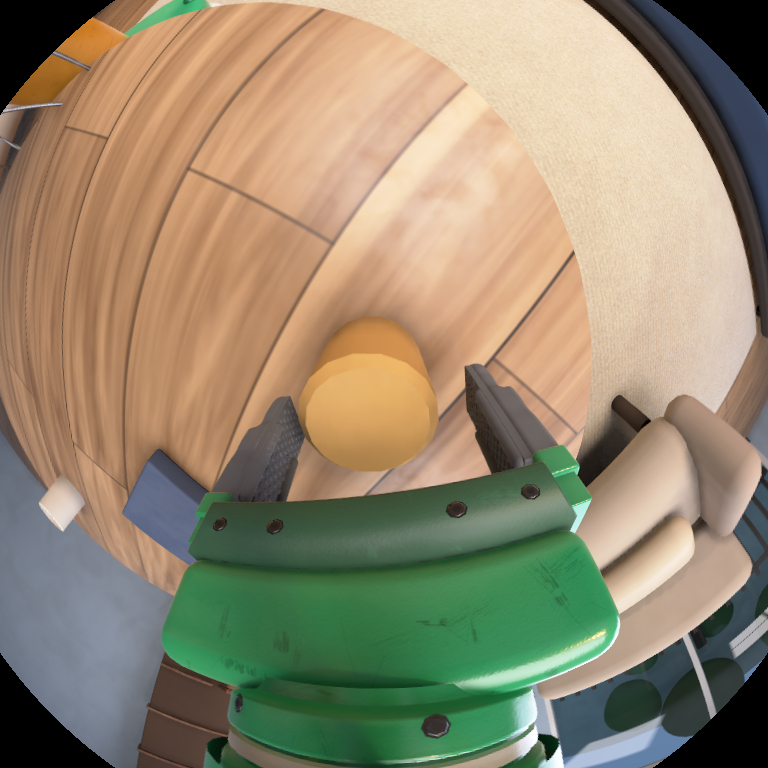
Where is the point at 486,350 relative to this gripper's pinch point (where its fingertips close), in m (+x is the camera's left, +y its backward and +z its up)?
(-0.079, -0.047, 0.035)

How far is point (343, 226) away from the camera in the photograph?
16.2cm

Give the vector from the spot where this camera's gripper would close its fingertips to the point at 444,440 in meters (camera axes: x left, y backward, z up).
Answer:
(-0.054, -0.083, -0.038)

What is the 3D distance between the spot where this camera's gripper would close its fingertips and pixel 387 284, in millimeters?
81

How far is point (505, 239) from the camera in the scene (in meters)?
0.164

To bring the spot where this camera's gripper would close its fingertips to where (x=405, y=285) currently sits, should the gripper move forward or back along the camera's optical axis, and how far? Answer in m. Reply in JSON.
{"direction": "forward", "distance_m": 0.027}

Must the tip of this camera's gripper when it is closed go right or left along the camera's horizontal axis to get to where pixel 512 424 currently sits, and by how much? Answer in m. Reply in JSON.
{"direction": "right", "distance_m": 0.048}

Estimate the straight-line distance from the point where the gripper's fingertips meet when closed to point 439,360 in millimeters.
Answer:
72

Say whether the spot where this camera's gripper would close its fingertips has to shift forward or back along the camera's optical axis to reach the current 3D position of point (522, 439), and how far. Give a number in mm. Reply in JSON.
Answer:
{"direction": "back", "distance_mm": 68}

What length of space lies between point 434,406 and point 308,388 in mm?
60

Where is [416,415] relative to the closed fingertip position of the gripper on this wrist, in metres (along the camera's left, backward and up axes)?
(-0.017, 0.023, -0.004)

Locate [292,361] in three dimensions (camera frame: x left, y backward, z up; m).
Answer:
(0.068, -0.203, 0.017)

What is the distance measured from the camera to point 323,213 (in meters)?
0.157

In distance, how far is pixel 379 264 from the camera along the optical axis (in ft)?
0.570

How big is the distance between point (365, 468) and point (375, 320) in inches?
3.62

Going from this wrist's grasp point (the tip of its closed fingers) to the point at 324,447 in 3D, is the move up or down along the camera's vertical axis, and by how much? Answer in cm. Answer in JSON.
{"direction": "down", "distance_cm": 2.2}

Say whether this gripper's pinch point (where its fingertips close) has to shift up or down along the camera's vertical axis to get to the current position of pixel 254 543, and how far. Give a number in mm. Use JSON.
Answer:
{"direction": "down", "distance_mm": 27}

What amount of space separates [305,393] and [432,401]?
0.195 ft

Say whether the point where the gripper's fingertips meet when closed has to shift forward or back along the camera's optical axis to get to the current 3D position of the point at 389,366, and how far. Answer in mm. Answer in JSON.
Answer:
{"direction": "back", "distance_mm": 32}

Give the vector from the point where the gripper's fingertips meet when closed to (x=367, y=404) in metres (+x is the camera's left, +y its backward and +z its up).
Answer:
(0.005, 0.026, 0.001)
